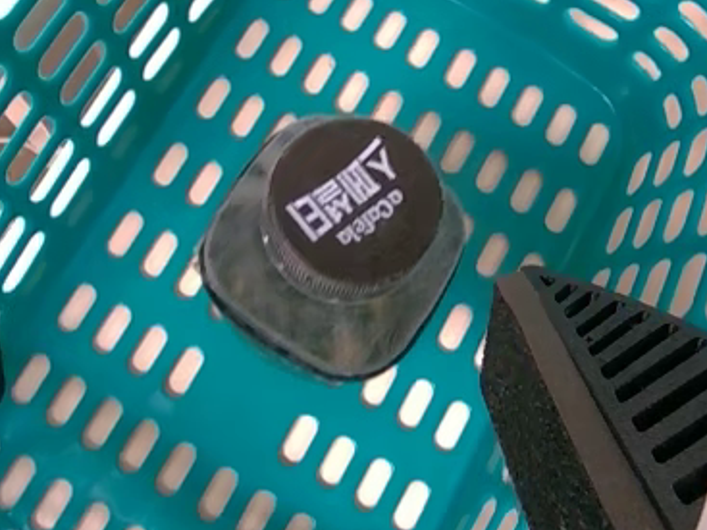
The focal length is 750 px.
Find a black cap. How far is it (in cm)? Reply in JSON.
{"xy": [355, 191], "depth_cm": 16.5}
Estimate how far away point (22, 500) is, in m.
0.304
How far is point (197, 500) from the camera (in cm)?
30.6
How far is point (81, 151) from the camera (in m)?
0.290
